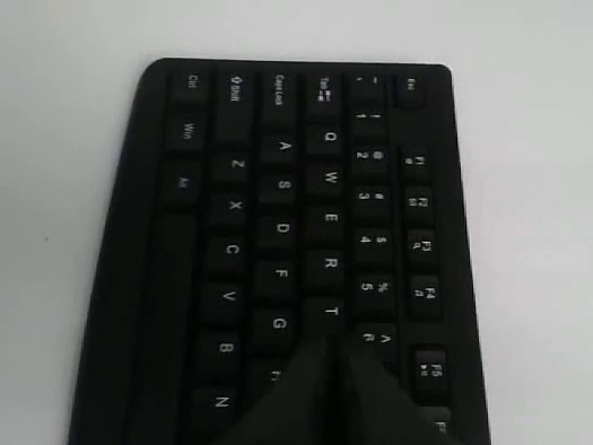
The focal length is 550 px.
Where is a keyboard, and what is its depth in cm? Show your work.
Position in the image: (287, 206)
Edge pixels: (90, 303), (469, 263)
Span in pixels = √((469 − 90)² + (303 − 263)²) = 381 px
Actual span ≈ 14.3 cm
Depth = focal length × actual span / span in pixels = 550 × 14.3 / 381 = 20.6 cm
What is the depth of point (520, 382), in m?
0.215
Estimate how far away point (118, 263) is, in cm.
21.1
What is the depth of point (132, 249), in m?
0.212
